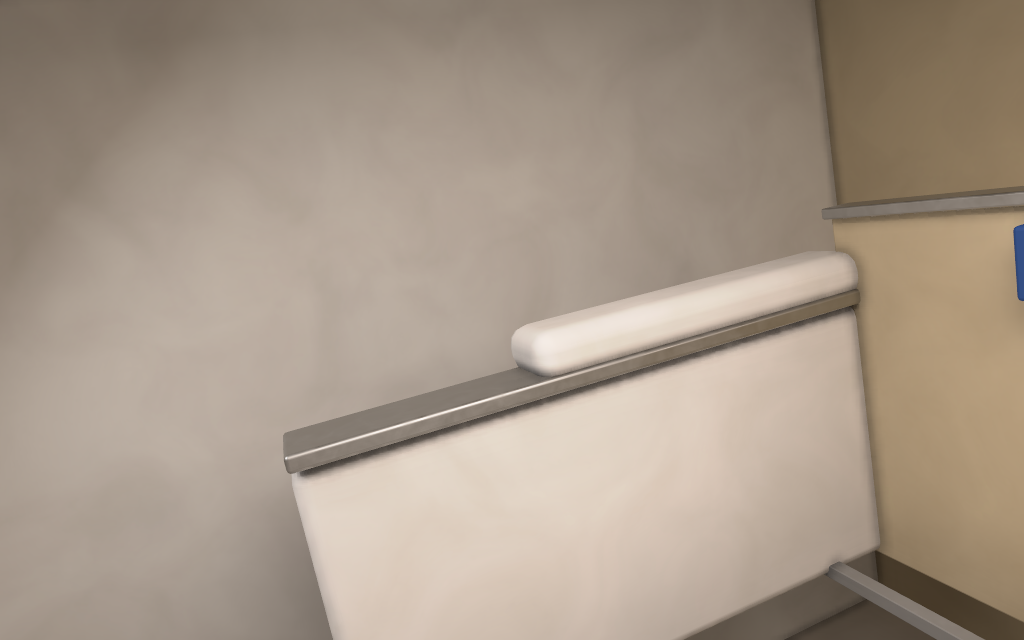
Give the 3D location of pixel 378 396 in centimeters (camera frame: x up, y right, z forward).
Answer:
(-23.3, -40.6, 195.8)

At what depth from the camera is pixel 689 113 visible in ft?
7.347

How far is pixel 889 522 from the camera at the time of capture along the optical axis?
178.4 cm

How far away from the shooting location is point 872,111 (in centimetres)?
226.6

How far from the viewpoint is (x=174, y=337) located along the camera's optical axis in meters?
1.753

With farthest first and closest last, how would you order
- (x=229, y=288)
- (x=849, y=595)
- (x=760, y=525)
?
(x=849, y=595) → (x=229, y=288) → (x=760, y=525)

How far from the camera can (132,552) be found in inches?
69.51

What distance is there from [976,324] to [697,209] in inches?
40.15

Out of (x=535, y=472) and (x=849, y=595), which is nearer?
(x=535, y=472)

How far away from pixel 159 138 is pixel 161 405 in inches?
28.15

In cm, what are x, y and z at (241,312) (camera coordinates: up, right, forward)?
(2.1, -75.8, 180.5)

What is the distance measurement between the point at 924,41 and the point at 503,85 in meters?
1.344

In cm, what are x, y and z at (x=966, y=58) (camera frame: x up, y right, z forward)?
(78.7, 136.8, 193.7)

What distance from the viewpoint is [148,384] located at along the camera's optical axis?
1.742m

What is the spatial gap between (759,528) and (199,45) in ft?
6.391

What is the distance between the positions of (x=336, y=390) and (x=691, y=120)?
1.499 m

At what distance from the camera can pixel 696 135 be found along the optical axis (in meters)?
2.257

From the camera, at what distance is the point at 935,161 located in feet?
6.889

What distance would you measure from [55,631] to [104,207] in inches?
44.74

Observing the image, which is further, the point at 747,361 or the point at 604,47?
the point at 604,47

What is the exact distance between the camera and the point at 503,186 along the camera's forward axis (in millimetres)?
2033

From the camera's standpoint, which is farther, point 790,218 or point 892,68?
point 790,218

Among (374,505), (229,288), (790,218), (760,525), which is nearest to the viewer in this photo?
(374,505)
